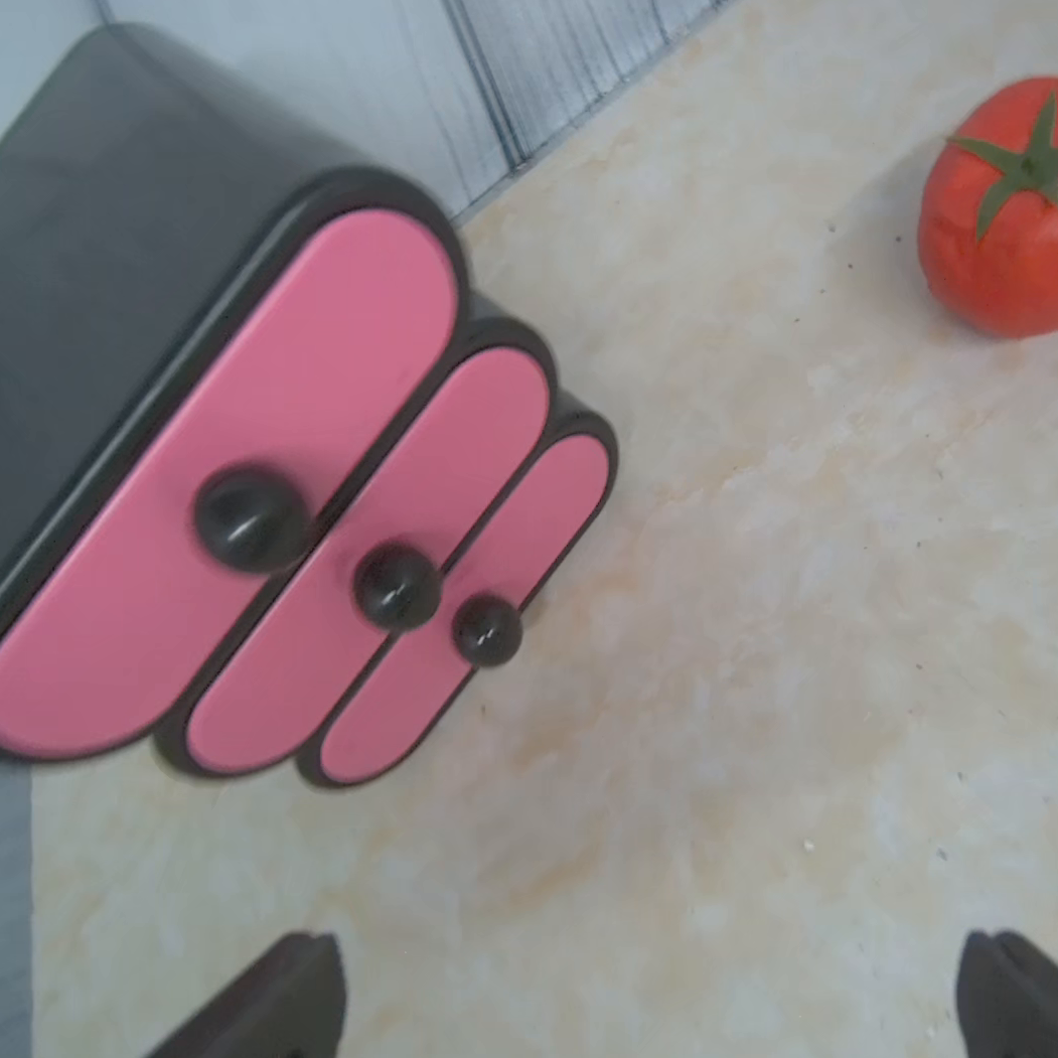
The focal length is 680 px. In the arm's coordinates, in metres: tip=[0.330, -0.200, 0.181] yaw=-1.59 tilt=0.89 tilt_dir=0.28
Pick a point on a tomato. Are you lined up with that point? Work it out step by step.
Tomato: pixel (1039, 192)
Going straight down, the gripper lands at: (792, 878)
Offset right in the image ≈ 0.106 m
Offset up in the image ≈ 0.193 m
Image right, in the arm's axes = (cos(yaw), sin(yaw)) = (cos(-1.59), sin(-1.59)) = (-0.019, -1.000)
Image up, in the arm's axes = (-sin(yaw), cos(yaw)) = (1.000, -0.019)
Move = offset right × image right + offset up × image up = 0.106 × (-0.019, -1.000) + 0.193 × (1.000, -0.019) = (0.191, -0.110) m
New position = tip + move = (0.330, -0.200) + (0.191, -0.110) = (0.521, -0.310) m
Distance to move = √(0.191² + (-0.110)²) = 0.220 m
Lined up (within 0.02 m)? 0.220 ≥ 0.02, so no
